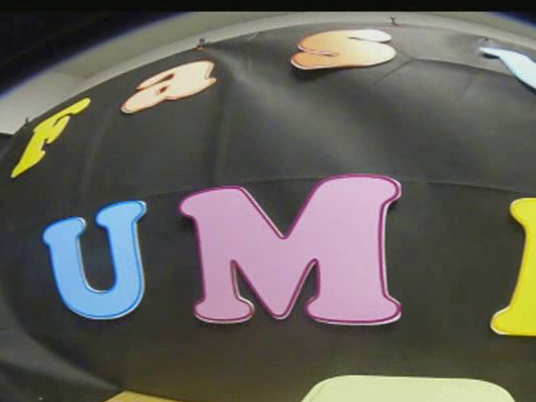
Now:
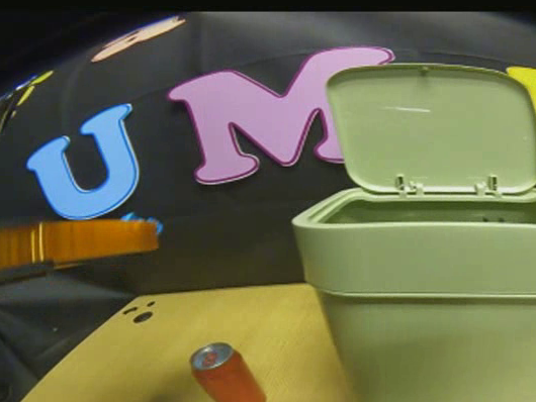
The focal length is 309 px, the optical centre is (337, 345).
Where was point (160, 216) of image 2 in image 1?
[157, 334]
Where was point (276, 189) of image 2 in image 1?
[265, 336]
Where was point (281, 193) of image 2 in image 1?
[269, 341]
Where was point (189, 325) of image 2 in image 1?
out of view
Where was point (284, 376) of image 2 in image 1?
out of view
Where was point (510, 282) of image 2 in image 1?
out of view
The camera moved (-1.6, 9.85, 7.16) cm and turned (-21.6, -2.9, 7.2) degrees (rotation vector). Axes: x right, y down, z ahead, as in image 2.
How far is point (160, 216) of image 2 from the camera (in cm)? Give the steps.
Match in image 1: (157, 334)
Lens distortion: too large to triangulate
Depth by eye ~ 51.0 cm
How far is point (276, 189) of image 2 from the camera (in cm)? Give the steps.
Match in image 1: (265, 336)
Lens distortion: too large to triangulate
Depth by eye ~ 46.5 cm
